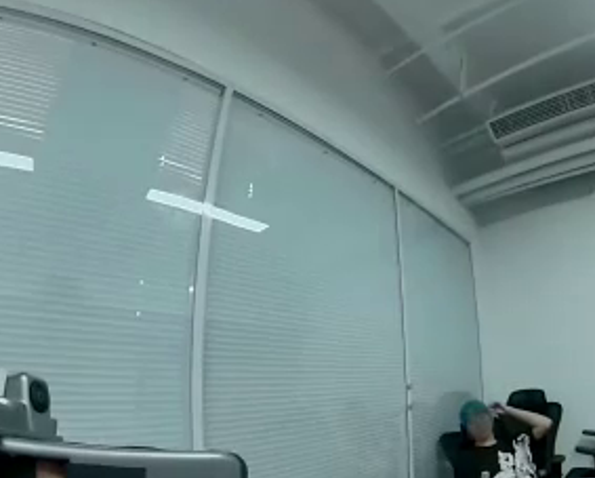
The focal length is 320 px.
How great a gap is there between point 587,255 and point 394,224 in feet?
5.177

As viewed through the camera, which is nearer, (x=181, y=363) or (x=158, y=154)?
(x=181, y=363)

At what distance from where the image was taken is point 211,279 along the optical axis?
1032mm

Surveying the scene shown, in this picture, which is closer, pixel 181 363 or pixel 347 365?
pixel 181 363

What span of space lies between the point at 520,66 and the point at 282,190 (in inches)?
67.15

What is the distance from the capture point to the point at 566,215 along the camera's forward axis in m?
2.039

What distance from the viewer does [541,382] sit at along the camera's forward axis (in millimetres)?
1677

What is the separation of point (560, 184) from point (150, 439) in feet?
10.320

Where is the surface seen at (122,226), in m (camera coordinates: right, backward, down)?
(-0.511, -0.932, -0.055)

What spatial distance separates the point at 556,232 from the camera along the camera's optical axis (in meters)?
2.058

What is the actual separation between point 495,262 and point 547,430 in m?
1.529

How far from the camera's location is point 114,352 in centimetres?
79.0

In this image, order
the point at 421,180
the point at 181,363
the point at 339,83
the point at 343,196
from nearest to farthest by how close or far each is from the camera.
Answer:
the point at 181,363 → the point at 343,196 → the point at 339,83 → the point at 421,180

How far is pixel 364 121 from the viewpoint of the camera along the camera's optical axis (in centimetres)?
192.6

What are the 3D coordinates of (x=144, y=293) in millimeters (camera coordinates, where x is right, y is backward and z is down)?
(-444, -897, 138)

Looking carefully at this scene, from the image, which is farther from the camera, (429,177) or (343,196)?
(429,177)

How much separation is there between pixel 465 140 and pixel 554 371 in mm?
2042

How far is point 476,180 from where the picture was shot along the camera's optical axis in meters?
2.401

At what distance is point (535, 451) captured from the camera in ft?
3.727

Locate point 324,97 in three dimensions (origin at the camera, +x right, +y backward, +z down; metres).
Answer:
(0.127, -1.748, -0.765)

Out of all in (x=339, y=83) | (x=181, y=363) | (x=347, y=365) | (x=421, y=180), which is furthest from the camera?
(x=421, y=180)

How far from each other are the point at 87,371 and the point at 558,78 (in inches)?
128.81

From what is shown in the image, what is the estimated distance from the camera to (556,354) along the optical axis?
168.6 centimetres
